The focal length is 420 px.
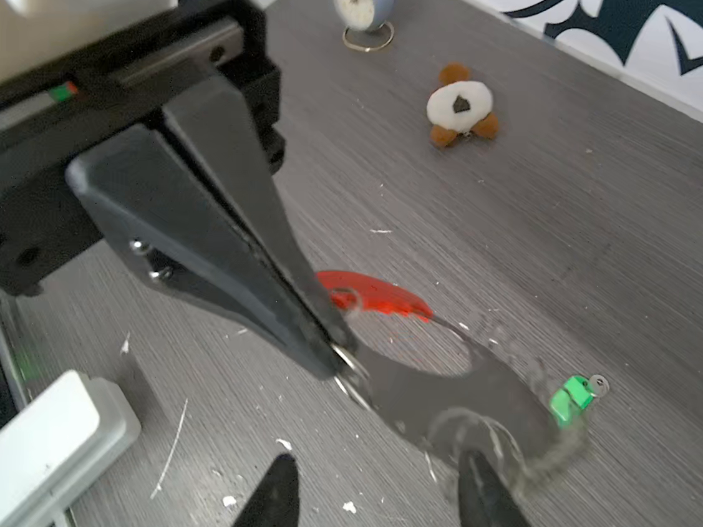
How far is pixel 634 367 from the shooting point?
35.0 centimetres

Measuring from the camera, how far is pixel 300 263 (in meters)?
0.12

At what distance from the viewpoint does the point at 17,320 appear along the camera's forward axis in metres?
0.52

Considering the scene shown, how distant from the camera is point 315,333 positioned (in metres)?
0.12

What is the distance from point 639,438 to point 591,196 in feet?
0.71

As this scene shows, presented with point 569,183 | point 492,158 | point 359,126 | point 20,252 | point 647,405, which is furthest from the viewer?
point 359,126

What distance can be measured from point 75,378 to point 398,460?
0.29 m

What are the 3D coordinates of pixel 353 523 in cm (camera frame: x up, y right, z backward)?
(-19.5, 0.4, -35.5)

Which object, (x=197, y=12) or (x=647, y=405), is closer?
(x=197, y=12)

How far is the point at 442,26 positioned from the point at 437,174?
9.73 inches

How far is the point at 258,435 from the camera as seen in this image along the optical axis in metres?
0.40

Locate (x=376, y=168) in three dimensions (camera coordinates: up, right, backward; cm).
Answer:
(10.7, 3.0, -49.3)

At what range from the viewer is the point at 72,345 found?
48.5cm

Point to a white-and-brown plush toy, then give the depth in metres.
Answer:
(460, 108), 0.468 metres

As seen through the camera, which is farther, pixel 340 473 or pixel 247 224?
pixel 340 473

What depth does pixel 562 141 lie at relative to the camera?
45.3cm

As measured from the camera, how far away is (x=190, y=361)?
1.464 feet

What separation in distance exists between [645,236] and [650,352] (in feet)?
0.36
